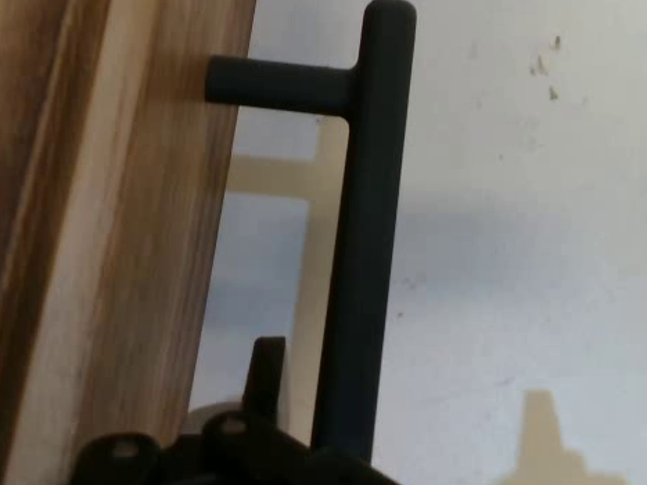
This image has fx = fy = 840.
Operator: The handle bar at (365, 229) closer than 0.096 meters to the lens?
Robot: No.
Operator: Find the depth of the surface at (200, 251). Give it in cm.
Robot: The depth is 24.9 centimeters.
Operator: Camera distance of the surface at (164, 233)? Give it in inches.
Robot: Its depth is about 7.8 inches.
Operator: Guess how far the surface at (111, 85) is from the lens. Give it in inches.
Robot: About 6.1 inches.
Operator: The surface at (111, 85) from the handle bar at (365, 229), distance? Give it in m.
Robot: approx 0.081 meters
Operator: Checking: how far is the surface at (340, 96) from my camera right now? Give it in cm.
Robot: Maybe 22.4 centimeters.
